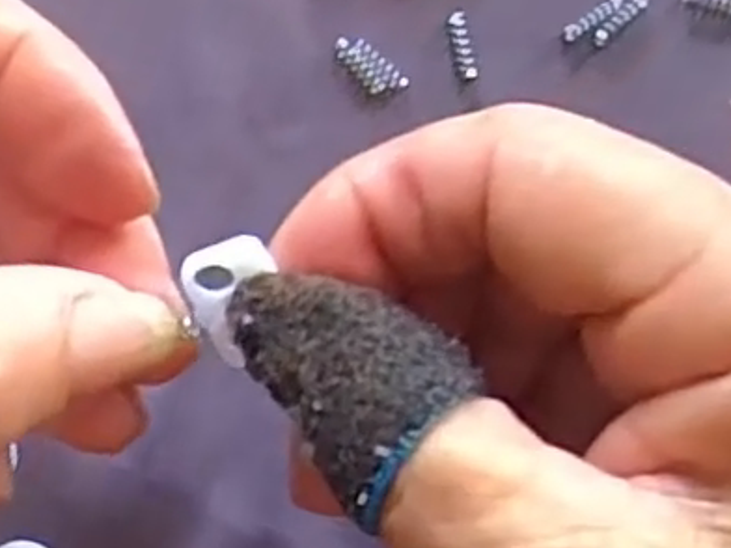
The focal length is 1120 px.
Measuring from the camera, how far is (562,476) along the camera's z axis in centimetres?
12.7

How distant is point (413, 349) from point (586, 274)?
21 millimetres

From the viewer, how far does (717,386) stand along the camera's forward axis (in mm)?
125

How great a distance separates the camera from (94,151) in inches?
5.47

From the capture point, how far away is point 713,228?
12.7 centimetres

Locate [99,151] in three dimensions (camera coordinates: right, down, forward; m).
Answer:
(-0.034, -0.015, 0.139)

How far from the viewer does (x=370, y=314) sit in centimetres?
13.5

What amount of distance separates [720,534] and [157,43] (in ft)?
0.393

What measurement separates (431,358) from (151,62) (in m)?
0.088

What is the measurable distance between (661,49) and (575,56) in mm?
15

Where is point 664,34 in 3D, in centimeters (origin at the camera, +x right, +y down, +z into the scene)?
(5.3, -4.2, 20.4)

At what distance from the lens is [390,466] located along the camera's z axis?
12.6 centimetres

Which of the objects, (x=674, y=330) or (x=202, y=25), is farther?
(x=202, y=25)

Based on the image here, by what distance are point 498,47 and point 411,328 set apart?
8.3 cm

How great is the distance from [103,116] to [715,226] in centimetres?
7.3

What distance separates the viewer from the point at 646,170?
13.2 centimetres

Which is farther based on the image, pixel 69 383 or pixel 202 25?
pixel 202 25

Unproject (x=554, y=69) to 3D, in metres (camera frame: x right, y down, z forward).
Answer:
(0.033, -0.036, 0.203)

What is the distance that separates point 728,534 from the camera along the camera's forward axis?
0.125 meters

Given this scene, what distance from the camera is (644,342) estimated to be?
12.7 cm
